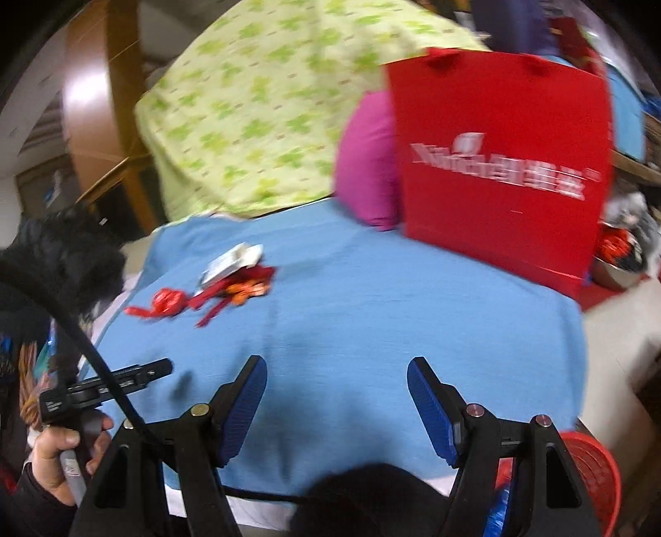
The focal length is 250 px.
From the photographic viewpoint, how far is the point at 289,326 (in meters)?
0.345

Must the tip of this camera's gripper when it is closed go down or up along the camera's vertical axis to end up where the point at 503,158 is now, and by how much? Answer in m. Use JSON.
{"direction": "up", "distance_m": 0.199}

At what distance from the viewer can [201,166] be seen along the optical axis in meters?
0.872

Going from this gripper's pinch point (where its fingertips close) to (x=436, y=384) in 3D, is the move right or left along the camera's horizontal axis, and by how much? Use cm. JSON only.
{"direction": "right", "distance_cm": 4.0}

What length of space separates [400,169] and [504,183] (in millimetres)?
185

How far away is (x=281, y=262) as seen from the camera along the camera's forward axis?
0.496 meters

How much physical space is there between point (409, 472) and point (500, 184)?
34.5cm

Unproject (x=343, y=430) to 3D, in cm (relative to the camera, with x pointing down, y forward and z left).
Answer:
(13.5, 22.0, -0.9)

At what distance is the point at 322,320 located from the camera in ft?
1.128

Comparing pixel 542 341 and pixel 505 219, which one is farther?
pixel 505 219

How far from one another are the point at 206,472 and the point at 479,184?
0.382 m

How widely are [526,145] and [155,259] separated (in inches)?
37.52

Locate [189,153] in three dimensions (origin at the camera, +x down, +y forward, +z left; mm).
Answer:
(-607, 860, 640)

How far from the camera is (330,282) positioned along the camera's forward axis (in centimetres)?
40.8

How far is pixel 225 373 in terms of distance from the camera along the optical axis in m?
0.300

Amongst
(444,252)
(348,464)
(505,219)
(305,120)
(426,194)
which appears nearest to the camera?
(348,464)

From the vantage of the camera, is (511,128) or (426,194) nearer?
(511,128)

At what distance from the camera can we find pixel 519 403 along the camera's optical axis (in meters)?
0.197

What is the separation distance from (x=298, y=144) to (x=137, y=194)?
768 millimetres

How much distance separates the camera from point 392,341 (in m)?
0.293

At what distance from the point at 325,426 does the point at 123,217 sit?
1289 mm

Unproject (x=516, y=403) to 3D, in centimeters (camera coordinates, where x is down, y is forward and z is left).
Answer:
(12.0, 19.8, -19.3)

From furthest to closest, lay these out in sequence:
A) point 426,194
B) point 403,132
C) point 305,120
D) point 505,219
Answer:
point 305,120
point 426,194
point 403,132
point 505,219

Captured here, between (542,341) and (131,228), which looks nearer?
(542,341)

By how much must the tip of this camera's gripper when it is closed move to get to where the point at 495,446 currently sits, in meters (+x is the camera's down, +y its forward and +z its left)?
(0.010, -0.076, -0.047)

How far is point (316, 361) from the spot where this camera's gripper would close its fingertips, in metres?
0.171

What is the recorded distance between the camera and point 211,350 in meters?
0.341
